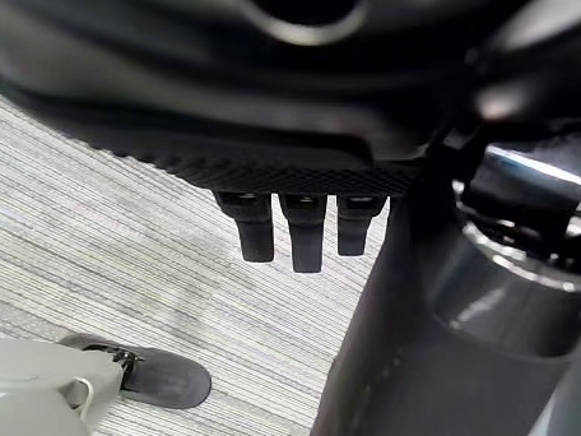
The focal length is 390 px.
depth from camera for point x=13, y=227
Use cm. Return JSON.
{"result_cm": 52.4}

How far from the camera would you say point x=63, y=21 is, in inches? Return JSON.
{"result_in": 2.1}

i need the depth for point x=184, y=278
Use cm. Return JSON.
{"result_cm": 56.2}

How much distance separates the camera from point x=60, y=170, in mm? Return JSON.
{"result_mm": 552}

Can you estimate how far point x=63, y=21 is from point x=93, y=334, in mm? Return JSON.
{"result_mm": 540}

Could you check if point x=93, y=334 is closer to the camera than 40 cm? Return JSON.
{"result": false}

